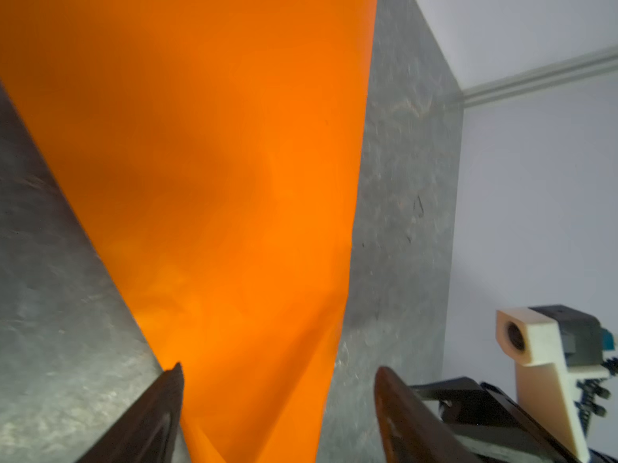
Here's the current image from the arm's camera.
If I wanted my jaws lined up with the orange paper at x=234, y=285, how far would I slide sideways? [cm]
2.2 cm to the left.

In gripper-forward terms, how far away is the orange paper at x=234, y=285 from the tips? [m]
Around 0.081 m.

